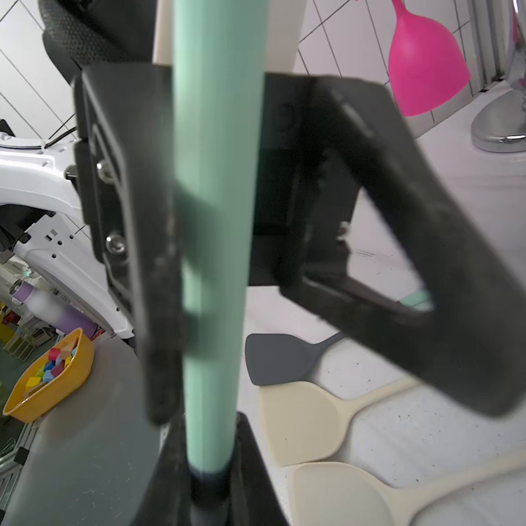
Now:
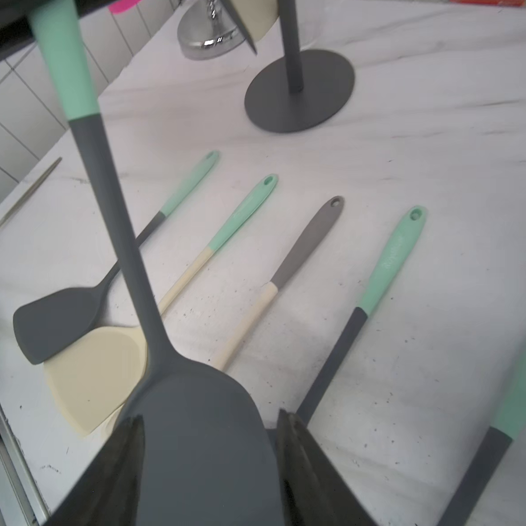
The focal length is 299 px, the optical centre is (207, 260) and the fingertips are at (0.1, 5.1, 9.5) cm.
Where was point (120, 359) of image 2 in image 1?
[321, 422]
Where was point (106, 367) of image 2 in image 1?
[307, 421]
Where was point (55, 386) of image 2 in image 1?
[263, 411]
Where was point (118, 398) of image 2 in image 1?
[312, 454]
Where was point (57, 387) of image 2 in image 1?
[265, 413]
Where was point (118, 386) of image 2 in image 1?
[314, 444]
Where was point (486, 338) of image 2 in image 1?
out of view
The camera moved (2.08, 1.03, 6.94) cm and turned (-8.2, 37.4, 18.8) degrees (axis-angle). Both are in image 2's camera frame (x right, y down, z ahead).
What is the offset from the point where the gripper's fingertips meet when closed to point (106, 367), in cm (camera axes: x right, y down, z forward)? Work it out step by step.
Same point in image 1: (307, 421)
Lens distortion: small, but non-square pixels can throw off triangulation
Depth by eye ≈ 30.9 cm
Right of the camera ≈ -10.4 cm
Down from the camera ≈ 10.3 cm
Offset = (right, down, depth) − fingertips = (-10.4, 10.3, 30.9) − (0.1, 5.1, 9.5) = (-10.5, 5.2, 21.4) cm
Between the fingers? no
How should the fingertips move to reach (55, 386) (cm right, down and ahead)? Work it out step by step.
Same point in image 1: (263, 411)
Lens distortion: small, but non-square pixels can throw off triangulation
Depth by eye ≈ 29.5 cm
Right of the camera ≈ -15.0 cm
Down from the camera ≈ 11.6 cm
Offset = (right, down, depth) − fingertips = (-15.0, 11.6, 29.5) − (0.1, 5.1, 9.5) = (-15.1, 6.5, 20.0) cm
Between the fingers? no
